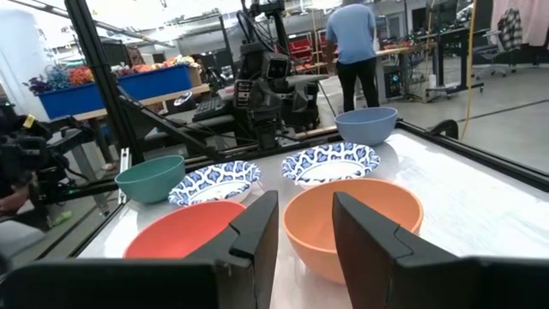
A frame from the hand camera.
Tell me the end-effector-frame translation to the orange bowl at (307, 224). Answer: right 2.7 centimetres, then down 15.2 centimetres, then forward 20.8 centimetres
